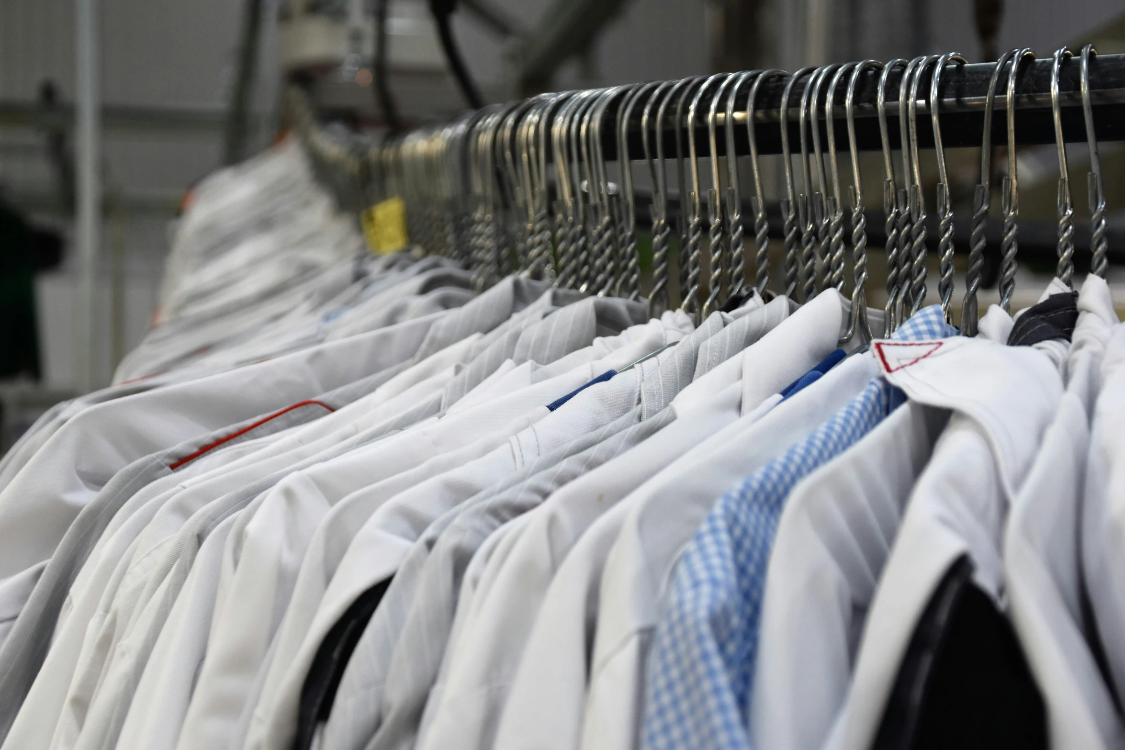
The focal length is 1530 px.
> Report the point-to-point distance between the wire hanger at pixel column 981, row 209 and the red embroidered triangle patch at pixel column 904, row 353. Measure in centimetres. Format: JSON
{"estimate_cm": 10.3}
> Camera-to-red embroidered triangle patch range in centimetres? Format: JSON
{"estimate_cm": 54.3}
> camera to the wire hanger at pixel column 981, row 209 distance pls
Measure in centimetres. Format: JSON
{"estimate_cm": 61.3}
